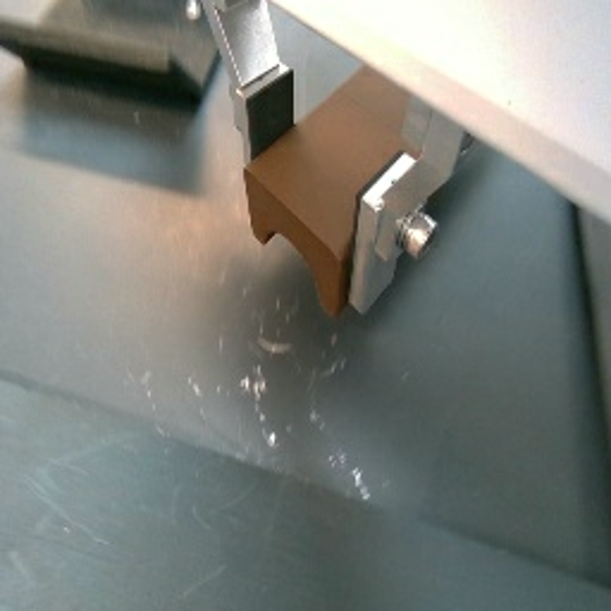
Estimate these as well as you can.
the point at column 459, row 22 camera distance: 6.6 centimeters.
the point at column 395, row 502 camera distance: 13.6 centimeters.
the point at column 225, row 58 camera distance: 12.5 centimeters.
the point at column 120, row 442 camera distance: 12.5 centimeters.
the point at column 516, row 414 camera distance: 14.9 centimeters.
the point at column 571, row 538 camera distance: 13.2 centimeters.
